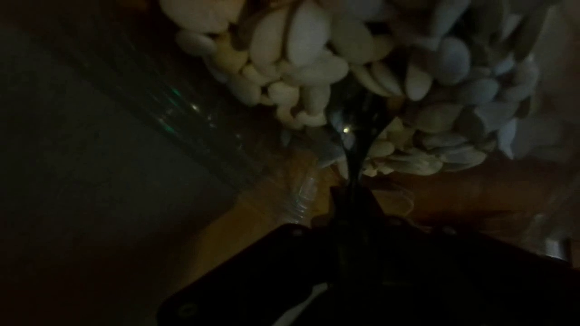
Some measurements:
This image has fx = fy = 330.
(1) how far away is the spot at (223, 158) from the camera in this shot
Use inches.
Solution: 6.2 in
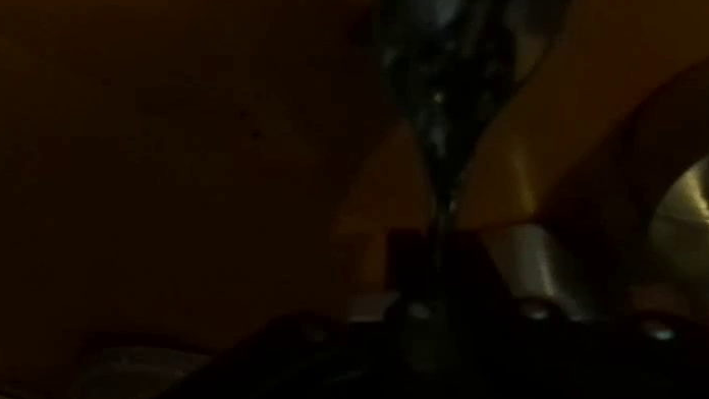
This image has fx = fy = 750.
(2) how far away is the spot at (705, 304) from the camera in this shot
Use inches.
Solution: 10.0 in
